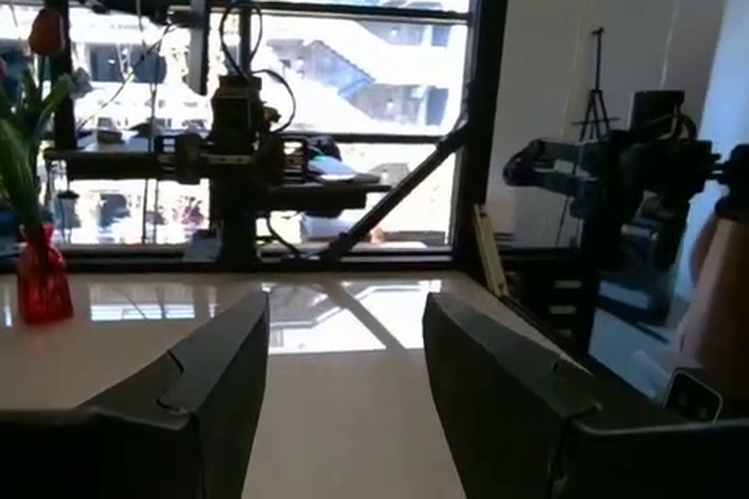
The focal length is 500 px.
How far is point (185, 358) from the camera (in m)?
0.072
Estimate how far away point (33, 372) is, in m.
0.476
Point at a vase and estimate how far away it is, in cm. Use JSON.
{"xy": [42, 290], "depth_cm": 58.9}
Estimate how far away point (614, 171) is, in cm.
75.7
